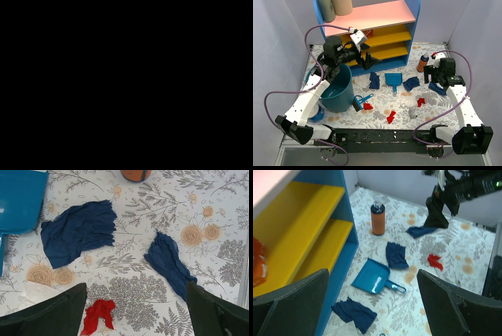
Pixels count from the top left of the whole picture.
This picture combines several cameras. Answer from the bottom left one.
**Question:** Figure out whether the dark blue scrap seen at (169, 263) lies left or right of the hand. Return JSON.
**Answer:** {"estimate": "right"}

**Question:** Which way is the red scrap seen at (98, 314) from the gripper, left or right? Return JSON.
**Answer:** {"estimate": "left"}

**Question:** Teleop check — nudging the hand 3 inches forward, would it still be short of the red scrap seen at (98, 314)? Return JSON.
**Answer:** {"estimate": false}

